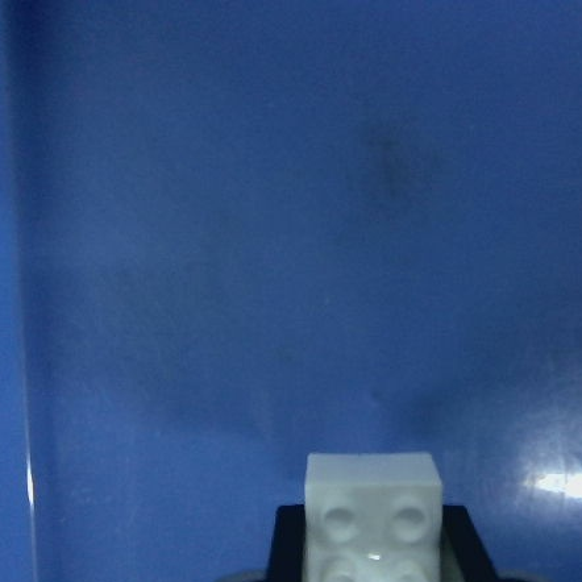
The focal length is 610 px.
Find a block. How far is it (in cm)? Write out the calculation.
Pixel: (374, 506)
Endpoints: (306, 529), (439, 531)
Apparent size = sqrt((439 - 306)^2 + (531 - 529)^2) = 133 px
Actual size ≈ 3.1 cm
Distance = focal length * actual size / apparent size = 610 * 3.1 / 133 = 14.2 cm
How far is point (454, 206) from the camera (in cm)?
17.0
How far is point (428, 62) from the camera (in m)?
0.17
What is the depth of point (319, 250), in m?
0.17
